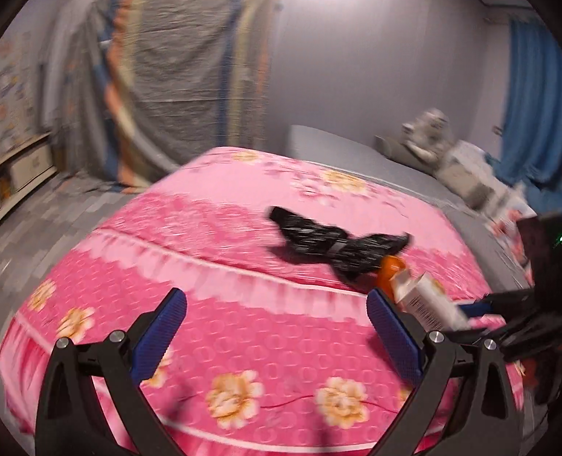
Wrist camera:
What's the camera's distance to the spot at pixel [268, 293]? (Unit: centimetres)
23.3 cm
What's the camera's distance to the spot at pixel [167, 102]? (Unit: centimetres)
113.5 cm
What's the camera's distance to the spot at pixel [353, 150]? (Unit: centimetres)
146.6 cm
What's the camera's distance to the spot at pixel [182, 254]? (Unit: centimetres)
24.9 cm
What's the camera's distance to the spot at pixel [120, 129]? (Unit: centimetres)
116.3 cm
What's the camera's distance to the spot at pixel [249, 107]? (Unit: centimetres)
122.1 cm
